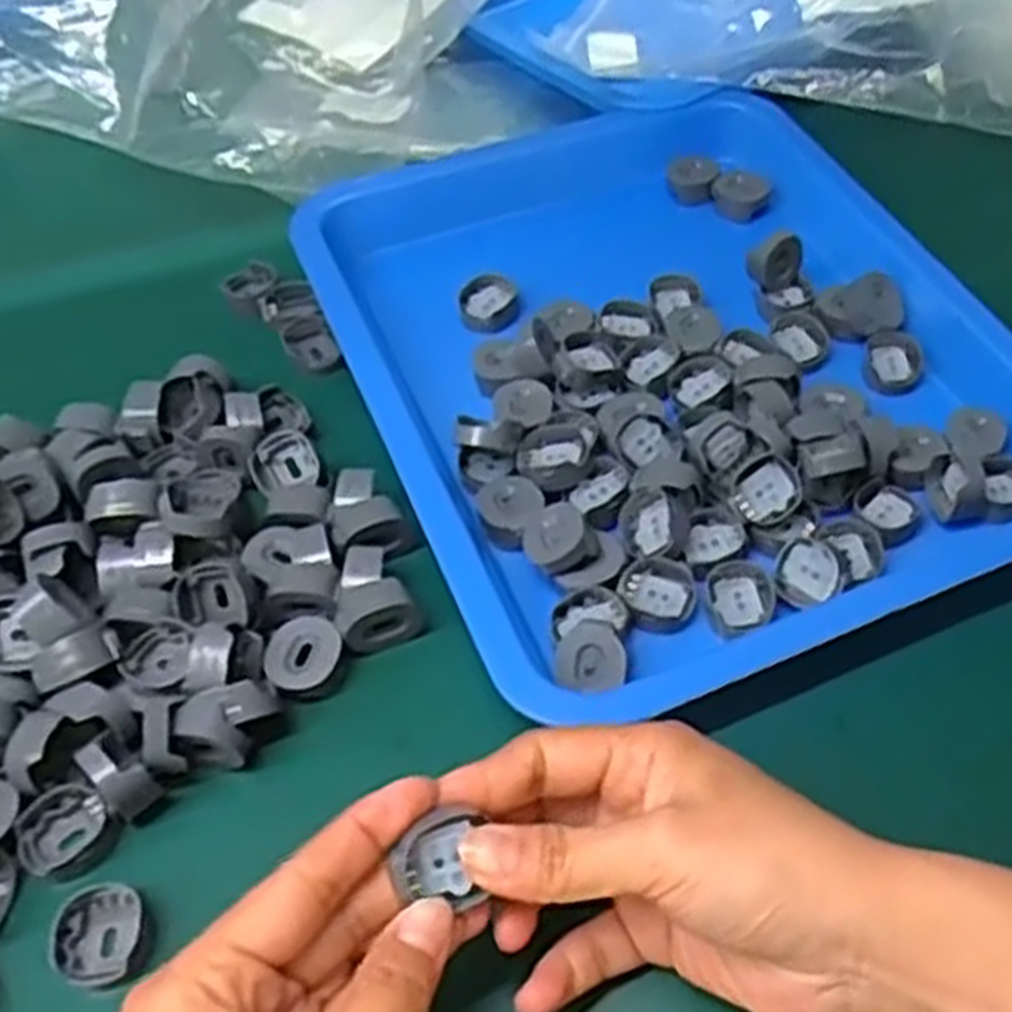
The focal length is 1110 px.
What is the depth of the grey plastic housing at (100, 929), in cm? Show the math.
Opposite edges: (101, 883), (101, 990)
Physical size ≈ 3.2 cm
Apparent size = 990 - 883 = 107 px
Distance from the camera = focal length × physical size / apparent size = 1110 × 3.2 / 107 = 33.2 cm
